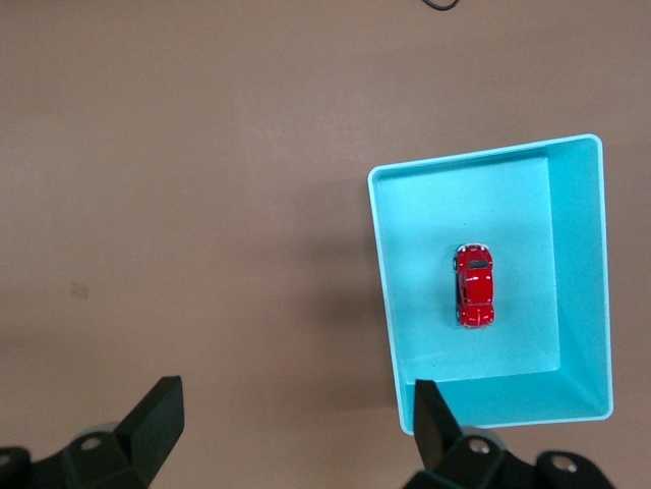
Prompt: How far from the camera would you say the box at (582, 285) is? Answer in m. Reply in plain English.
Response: Roughly 0.459 m from the viewpoint.

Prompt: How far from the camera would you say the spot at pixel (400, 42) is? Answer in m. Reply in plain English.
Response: Roughly 0.493 m from the viewpoint.

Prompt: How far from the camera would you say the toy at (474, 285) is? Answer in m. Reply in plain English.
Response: Roughly 0.495 m from the viewpoint.

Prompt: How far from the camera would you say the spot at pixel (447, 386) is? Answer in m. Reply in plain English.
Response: Roughly 0.546 m from the viewpoint.

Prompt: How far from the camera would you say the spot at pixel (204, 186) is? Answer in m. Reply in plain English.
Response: Roughly 0.545 m from the viewpoint.

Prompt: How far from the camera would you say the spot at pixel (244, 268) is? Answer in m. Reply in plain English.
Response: Roughly 0.558 m from the viewpoint.

